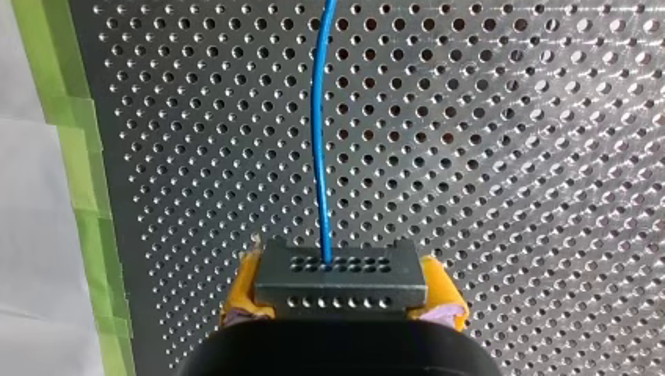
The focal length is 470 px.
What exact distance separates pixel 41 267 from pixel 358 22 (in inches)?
16.34

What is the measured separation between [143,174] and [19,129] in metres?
0.12

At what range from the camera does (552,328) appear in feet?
1.34

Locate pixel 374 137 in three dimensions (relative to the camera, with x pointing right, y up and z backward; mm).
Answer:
(31, 50, -366)

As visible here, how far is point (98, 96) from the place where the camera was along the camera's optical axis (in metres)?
0.40

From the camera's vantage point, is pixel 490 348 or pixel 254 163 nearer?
pixel 254 163

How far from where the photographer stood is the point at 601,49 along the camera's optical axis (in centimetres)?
31.2

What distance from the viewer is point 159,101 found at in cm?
38.6

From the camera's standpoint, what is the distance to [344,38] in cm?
33.9

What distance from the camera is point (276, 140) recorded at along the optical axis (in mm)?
382

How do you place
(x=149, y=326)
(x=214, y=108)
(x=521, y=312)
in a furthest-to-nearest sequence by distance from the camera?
(x=149, y=326) > (x=521, y=312) > (x=214, y=108)

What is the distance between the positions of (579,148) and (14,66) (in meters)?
0.46

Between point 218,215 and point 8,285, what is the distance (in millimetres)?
294

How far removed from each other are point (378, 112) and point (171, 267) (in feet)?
0.83

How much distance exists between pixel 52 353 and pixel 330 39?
490mm

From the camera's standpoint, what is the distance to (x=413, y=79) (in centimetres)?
34.2

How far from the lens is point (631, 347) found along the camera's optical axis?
402mm

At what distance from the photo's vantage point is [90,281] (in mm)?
487

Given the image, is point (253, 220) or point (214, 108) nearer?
point (214, 108)

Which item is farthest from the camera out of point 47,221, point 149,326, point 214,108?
point 149,326

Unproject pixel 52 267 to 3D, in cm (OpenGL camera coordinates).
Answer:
(-29.4, -6.9, -49.5)

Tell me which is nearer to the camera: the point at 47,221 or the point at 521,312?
the point at 521,312

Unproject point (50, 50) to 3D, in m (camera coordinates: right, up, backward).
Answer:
(-0.230, 0.122, -0.385)
